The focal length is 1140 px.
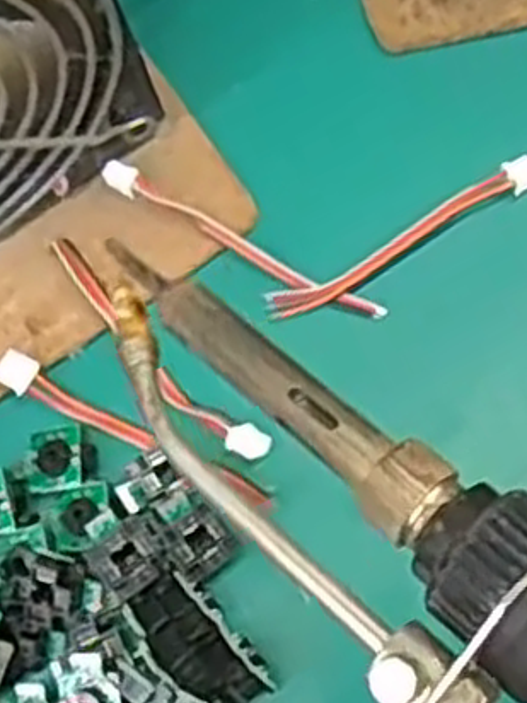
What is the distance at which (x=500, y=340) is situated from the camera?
273mm

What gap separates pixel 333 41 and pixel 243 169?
4.3cm

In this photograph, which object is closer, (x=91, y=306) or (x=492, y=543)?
(x=492, y=543)

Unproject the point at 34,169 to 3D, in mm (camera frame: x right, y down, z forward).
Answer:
(-52, -42, 273)

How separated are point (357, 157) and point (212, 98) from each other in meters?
0.041

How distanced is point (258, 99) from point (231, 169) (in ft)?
0.067

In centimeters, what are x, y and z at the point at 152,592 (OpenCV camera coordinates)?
(-2.4, 5.2, 25.0)

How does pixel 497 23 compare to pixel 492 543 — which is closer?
pixel 492 543

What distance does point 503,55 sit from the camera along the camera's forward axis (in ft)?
0.957

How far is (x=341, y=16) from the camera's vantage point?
0.299m

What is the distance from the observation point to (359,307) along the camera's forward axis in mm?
277

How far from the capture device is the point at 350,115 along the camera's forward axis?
291 millimetres

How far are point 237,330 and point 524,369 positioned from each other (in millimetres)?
128

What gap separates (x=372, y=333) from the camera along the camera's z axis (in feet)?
0.905

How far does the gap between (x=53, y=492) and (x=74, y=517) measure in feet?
0.034

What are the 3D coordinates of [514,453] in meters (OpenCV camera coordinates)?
(0.060, 0.024, 0.266)

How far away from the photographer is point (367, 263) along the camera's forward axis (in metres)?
0.278

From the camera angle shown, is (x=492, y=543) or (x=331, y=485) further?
(x=331, y=485)

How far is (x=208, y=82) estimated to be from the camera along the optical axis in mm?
296

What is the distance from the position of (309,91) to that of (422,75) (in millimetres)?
29

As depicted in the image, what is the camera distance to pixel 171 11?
30.3 centimetres
